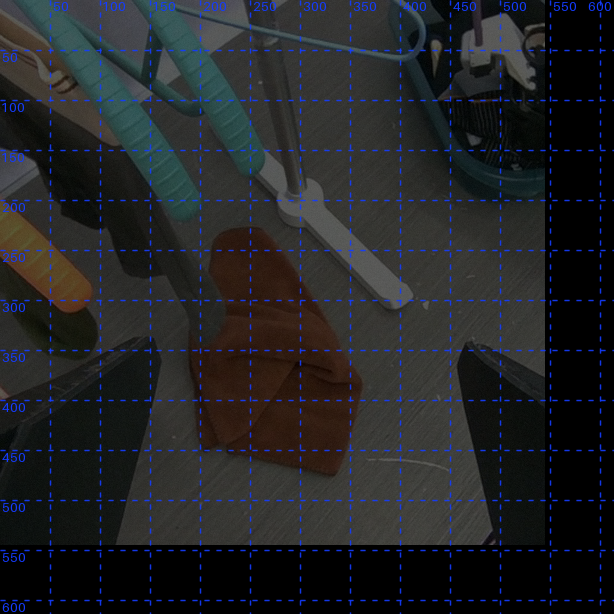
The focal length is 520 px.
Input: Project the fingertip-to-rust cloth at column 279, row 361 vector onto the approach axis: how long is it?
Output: 19.9 centimetres
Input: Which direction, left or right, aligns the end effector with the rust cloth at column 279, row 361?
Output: Left
